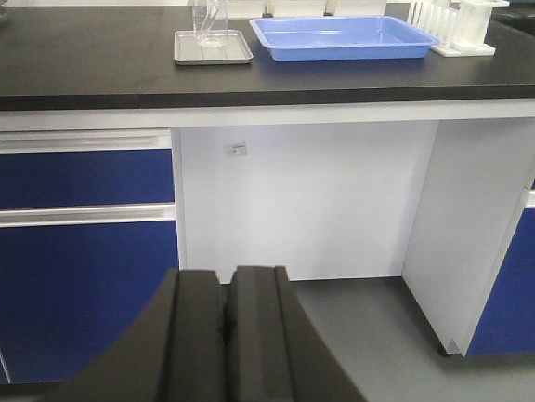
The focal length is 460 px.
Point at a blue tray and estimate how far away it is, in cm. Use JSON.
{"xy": [323, 38], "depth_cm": 101.3}
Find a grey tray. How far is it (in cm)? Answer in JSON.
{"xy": [189, 53], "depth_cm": 86.2}
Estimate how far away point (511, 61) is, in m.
0.846
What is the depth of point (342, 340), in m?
1.146
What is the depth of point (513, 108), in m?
0.735
